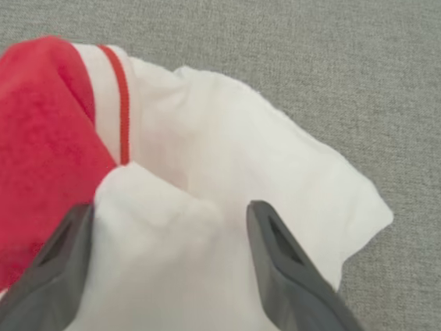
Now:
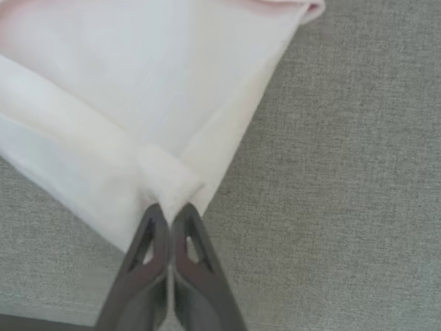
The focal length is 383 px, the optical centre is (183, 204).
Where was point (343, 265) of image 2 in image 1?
out of view
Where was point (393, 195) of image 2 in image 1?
out of view
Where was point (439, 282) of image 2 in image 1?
out of view
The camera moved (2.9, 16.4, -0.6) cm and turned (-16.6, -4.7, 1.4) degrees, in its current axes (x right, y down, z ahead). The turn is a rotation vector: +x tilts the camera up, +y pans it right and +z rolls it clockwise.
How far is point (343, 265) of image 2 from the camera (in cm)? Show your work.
Same point in image 1: out of view, so can't triangulate
Estimated depth ~ 17.8 cm
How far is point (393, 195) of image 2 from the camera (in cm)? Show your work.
Same point in image 1: out of view, so can't triangulate
Estimated depth ~ 17.1 cm
